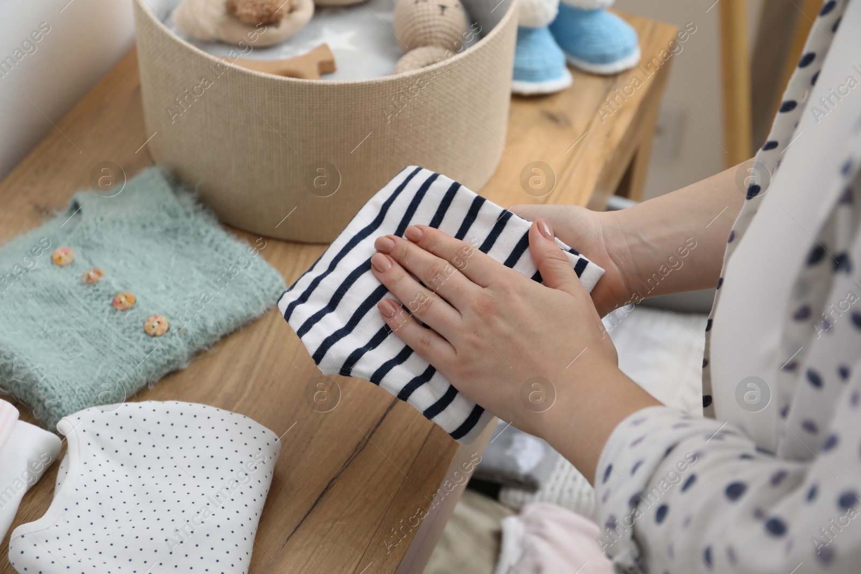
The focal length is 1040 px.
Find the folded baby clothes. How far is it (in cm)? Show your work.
Location: (358, 292)
Edges: (335, 373), (482, 197)
Span in pixels = √((482 − 335)² + (373 − 197)²) = 229 px
Physical span ≈ 14.0 cm
Distance from the camera = focal length × physical span ÷ span in pixels = 1040 × 14.0 ÷ 229 = 63.6 cm
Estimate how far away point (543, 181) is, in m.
0.82
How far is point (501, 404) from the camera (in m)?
0.60
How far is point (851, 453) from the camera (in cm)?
44.4
